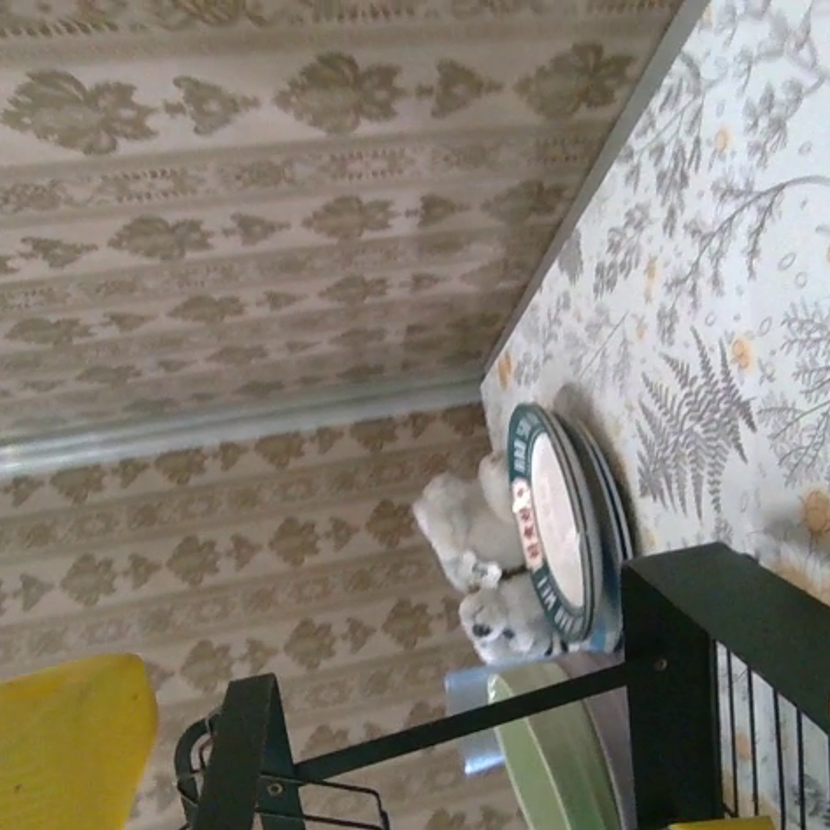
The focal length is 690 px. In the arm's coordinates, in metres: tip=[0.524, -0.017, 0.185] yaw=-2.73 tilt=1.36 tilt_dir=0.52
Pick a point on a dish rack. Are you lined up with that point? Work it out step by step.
Dish rack: at (704, 609)
Where the gripper would land if lowered straight down: right of the picture
Offset right in the picture ≈ -0.098 m
Offset up in the picture ≈ -0.113 m
Picture right, in the arm's axes = (cos(yaw), sin(yaw)) = (cos(-2.73), sin(-2.73)) = (-0.916, -0.400)
Picture up, in the arm's axes = (-sin(yaw), cos(yaw)) = (0.400, -0.916)
Move = offset right * picture right + offset up * picture up = -0.098 * (-0.916, -0.400) + (-0.113) * (0.400, -0.916) = (0.045, 0.143) m
Goal = tip + move = (0.524, -0.017) + (0.045, 0.143) = (0.569, 0.126) m
Distance to move = sqrt(0.045^2 + 0.143^2) = 0.150 m
Lined up (within 0.02 m)? 0.150 >= 0.02, so no
